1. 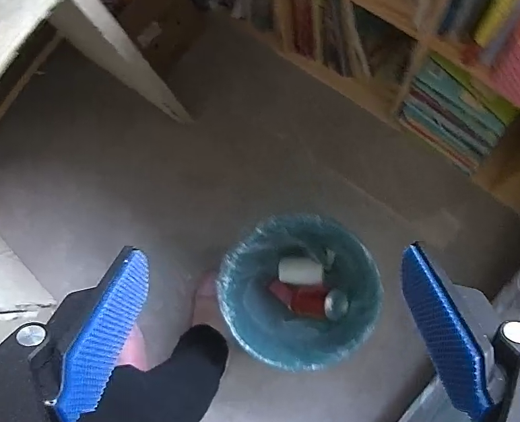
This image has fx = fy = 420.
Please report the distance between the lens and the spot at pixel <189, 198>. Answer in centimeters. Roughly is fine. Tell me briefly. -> About 95 centimeters from the camera.
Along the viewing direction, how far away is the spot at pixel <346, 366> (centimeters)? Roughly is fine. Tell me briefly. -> Estimated at 86 centimeters.
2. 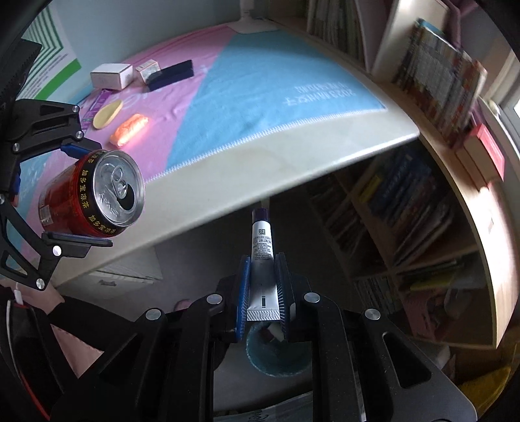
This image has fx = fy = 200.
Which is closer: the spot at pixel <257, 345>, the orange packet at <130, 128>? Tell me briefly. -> Pretty sure it's the orange packet at <130, 128>.
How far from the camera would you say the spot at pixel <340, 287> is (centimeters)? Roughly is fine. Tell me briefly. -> About 87 centimeters.
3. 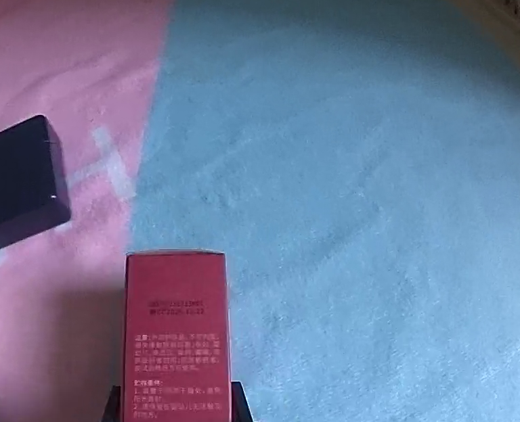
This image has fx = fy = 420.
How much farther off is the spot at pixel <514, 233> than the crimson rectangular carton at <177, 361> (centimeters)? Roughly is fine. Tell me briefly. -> By about 6 centimeters.
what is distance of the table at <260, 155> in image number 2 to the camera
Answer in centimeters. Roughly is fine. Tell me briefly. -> 22 centimeters, roughly.
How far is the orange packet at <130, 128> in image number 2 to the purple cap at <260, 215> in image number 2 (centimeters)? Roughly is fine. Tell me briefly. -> Best guess: 24 centimeters.
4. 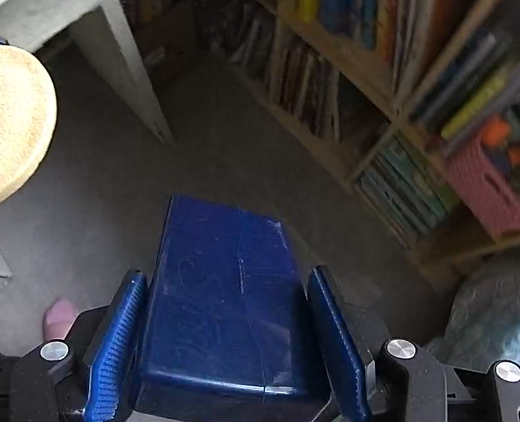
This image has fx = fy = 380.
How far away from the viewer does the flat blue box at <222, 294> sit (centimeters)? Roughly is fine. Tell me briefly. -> I'd say 11 centimeters.
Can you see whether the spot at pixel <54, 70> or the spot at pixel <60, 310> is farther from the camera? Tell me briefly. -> The spot at pixel <54, 70>, by depth.
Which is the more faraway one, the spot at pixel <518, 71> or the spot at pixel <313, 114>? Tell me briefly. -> The spot at pixel <313, 114> is more distant.
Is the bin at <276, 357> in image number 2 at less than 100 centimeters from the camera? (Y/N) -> Y.
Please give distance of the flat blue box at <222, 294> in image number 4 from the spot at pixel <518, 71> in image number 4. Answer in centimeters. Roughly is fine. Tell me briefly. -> About 46 centimeters apart.
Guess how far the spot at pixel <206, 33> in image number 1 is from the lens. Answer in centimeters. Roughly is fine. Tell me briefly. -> The spot at pixel <206, 33> in image number 1 sits about 98 centimeters away.
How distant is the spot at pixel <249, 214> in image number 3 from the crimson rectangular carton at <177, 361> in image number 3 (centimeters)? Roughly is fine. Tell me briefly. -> roughly 7 centimeters
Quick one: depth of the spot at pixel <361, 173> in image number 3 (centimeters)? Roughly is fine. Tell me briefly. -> The spot at pixel <361, 173> in image number 3 sits about 17 centimeters away.
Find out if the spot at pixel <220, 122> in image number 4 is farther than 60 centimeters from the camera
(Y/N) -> Y.
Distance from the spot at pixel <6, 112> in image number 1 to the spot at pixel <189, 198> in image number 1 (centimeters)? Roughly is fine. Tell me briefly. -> Around 62 centimeters, point to point.
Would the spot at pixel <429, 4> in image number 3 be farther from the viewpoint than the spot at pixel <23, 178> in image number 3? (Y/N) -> Y.
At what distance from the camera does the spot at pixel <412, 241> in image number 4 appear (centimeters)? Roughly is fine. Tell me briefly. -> Roughly 88 centimeters.
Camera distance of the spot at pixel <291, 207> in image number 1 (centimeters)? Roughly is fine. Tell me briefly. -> Roughly 92 centimeters.
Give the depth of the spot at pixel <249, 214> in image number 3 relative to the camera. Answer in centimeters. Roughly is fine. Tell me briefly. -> The depth is 16 centimeters.
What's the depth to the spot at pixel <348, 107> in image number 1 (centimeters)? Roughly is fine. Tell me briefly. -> 93 centimeters or so.
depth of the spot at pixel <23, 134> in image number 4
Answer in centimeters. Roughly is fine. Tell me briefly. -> I'd estimate 12 centimeters.
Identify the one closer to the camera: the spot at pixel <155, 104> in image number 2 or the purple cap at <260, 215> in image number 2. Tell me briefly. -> The purple cap at <260, 215> in image number 2.
